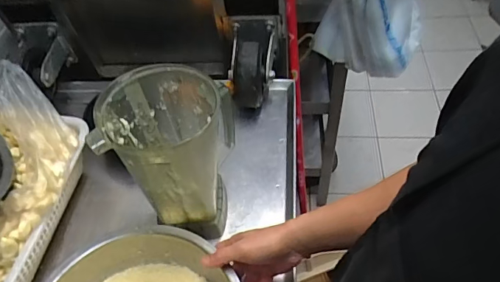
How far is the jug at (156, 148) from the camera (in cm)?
62.9
